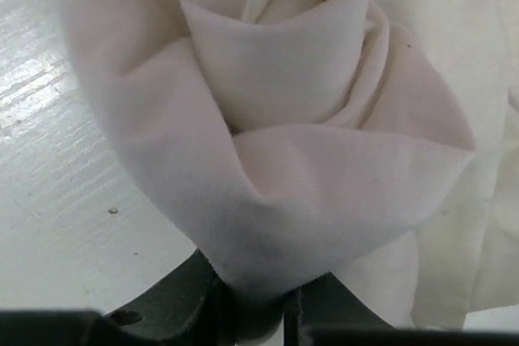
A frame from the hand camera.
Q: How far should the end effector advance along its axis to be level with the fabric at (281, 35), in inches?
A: 0.4 in.
